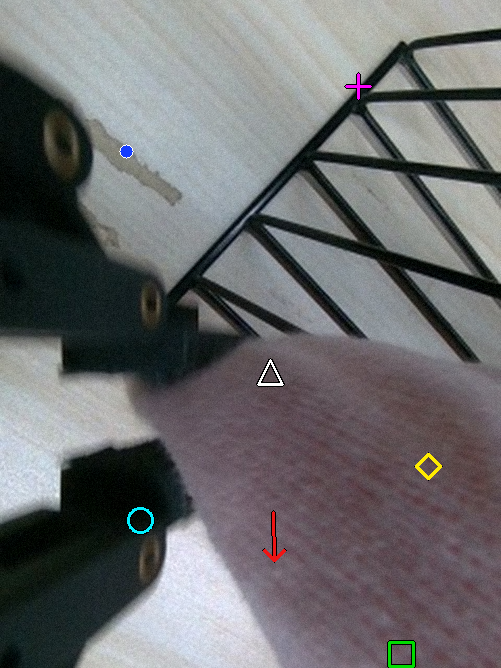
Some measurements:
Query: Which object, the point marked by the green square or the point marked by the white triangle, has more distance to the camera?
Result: the point marked by the white triangle
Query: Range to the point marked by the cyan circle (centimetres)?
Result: ~7.1 centimeters
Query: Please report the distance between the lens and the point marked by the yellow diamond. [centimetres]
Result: ~6.1 centimeters
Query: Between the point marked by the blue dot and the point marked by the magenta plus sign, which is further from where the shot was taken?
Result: the point marked by the magenta plus sign
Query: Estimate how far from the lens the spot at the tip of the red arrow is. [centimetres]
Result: ~6.2 centimeters
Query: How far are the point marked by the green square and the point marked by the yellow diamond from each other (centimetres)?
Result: ~2.3 centimeters
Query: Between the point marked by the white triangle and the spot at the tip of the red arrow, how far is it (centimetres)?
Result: ~3.2 centimeters
